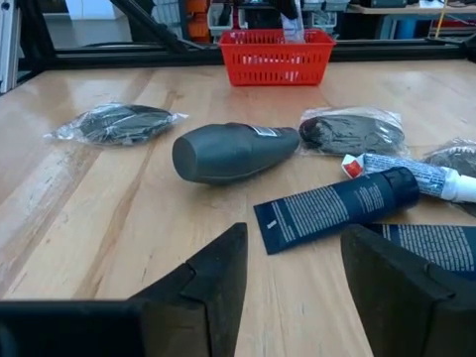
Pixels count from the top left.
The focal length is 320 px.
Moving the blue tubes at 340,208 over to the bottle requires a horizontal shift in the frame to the left.
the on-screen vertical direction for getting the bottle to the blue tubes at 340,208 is down
